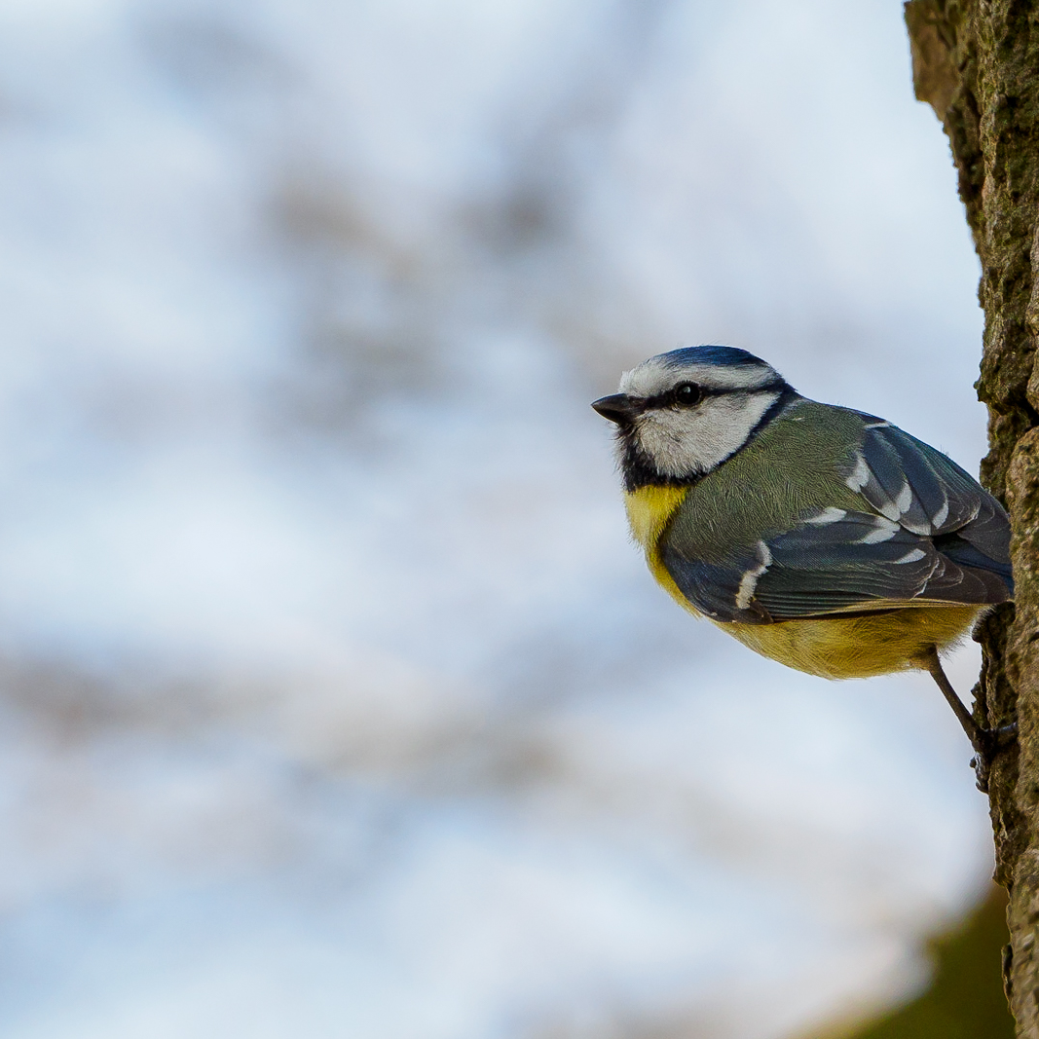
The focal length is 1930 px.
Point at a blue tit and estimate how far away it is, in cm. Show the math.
Pixel: (805, 521)
Edge pixels: (610, 396), (1011, 729)
Span in the image = √((1011 - 610)² + (729 - 396)²) = 521 px
True span ≈ 8.4 cm
Depth = focal length × true span / span in the image = 1930 × 8.4 / 521 = 31.1 cm
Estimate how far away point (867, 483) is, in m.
0.303
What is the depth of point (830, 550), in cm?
30.0
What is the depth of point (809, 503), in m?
0.308
